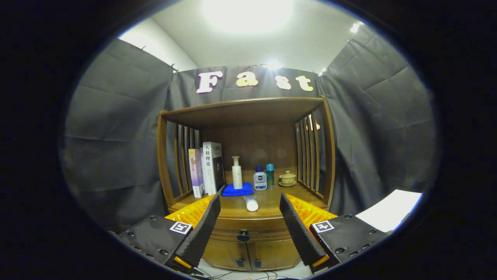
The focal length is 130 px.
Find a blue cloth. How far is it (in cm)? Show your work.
Location: (245, 191)
Opposite edges: (223, 190), (252, 188)
Apparent size = √((252 - 223)² + (190 - 188)²) = 29 px
Physical size ≈ 12.3 cm
Depth = focal length × physical size / apparent size = 130 × 12.3 / 29 = 55.1 cm
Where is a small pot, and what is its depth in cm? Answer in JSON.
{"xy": [287, 178], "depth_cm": 54.7}
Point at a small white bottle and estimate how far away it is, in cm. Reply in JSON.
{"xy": [235, 168], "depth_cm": 57.7}
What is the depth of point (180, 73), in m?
1.16
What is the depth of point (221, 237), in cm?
30.8
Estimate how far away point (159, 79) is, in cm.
90.7
